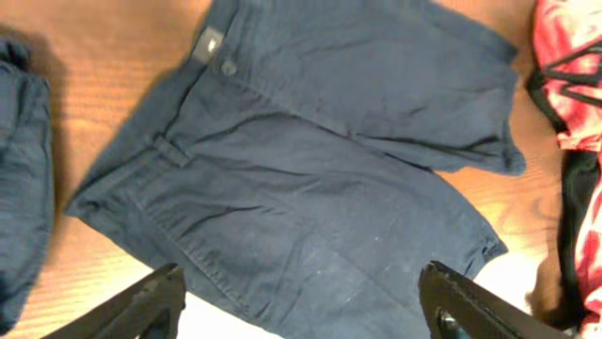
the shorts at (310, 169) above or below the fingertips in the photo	above
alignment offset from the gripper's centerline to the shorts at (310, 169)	0.9 centimeters to the right, then 9.7 centimeters down
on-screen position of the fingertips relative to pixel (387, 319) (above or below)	above
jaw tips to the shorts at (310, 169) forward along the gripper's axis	27.4 centimeters
